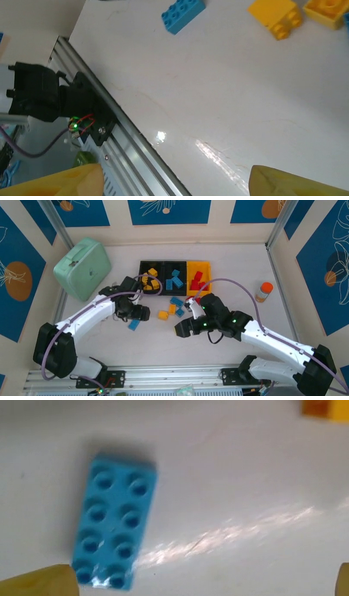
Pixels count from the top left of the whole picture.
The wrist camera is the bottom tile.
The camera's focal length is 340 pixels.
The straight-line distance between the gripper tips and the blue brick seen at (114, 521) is 81 millimeters.
